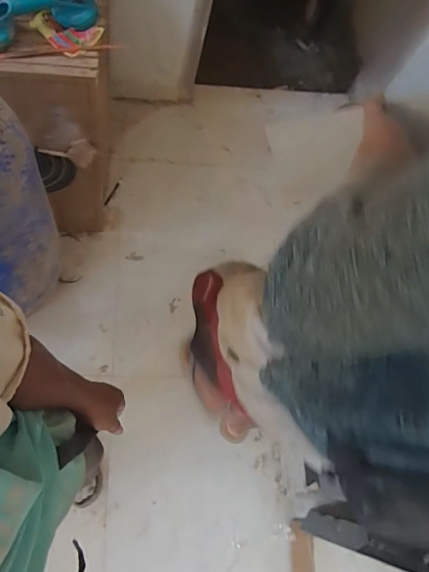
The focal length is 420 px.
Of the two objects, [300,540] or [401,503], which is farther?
[300,540]

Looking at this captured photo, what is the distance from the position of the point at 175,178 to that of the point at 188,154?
108 millimetres

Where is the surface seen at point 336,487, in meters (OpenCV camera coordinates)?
(0.331, 0.573, 1.349)

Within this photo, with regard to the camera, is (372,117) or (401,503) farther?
(372,117)

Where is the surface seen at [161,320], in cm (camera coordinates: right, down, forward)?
(-18.8, 10.6, 139.4)

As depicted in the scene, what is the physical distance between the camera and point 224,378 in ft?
2.61

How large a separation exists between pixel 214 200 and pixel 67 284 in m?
0.68

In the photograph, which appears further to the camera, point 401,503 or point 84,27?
point 84,27

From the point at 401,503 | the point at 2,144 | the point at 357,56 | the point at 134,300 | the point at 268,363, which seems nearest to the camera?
the point at 401,503

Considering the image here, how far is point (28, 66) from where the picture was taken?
3.062 feet

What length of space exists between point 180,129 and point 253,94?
1.103 ft

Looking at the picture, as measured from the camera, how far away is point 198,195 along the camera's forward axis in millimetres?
1694

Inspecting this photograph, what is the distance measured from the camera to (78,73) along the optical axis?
3.090ft

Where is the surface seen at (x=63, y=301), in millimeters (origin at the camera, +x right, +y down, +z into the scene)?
(-494, 44, 1305)

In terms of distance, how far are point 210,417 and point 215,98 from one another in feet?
4.04

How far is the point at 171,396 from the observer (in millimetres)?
1344

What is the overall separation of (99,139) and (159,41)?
59.3cm

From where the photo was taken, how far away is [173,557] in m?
1.24

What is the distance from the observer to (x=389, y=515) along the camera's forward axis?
468 millimetres

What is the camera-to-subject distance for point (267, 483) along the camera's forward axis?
134.3cm

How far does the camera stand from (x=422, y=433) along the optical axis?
1.054 feet

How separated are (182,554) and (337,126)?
4.813 ft

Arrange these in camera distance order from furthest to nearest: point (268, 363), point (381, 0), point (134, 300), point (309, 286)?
point (381, 0) > point (134, 300) > point (268, 363) > point (309, 286)
